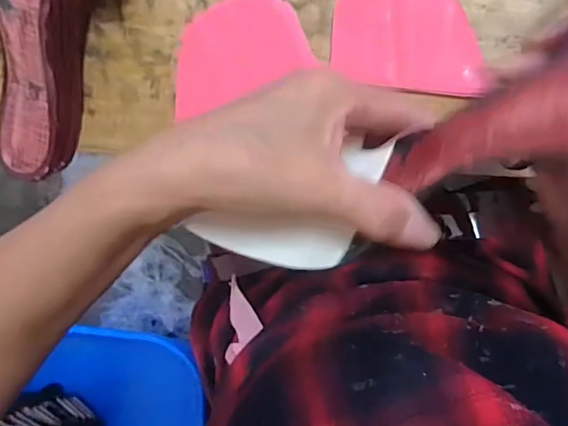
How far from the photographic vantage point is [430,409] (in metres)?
0.21

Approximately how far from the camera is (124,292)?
118.5cm

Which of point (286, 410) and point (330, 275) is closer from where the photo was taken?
point (286, 410)

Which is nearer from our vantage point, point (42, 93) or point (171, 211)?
point (171, 211)

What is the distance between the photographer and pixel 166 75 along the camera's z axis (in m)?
0.42

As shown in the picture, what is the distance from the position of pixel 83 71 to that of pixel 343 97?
1.006ft

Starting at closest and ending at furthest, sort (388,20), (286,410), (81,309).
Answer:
1. (286,410)
2. (81,309)
3. (388,20)

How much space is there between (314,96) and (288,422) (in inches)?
5.88

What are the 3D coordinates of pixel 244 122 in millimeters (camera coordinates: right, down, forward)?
(-15, -39, 205)

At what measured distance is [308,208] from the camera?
0.668ft

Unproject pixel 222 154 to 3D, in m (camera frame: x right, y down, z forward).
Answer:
(-0.024, -0.024, 0.203)

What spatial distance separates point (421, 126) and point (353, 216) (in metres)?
0.08

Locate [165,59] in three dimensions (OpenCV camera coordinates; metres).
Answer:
(-0.097, -0.130, 0.422)

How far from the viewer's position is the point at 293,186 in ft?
0.66

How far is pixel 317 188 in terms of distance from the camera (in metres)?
0.20

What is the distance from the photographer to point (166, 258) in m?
1.20

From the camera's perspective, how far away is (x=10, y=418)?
1.15 m

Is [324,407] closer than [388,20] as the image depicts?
Yes

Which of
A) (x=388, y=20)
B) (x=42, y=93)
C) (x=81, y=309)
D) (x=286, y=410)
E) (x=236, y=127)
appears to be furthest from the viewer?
(x=42, y=93)

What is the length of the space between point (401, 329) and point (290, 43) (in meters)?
0.25

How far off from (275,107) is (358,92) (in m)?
0.04

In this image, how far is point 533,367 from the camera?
0.23 metres

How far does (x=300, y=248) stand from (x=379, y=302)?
0.13 m
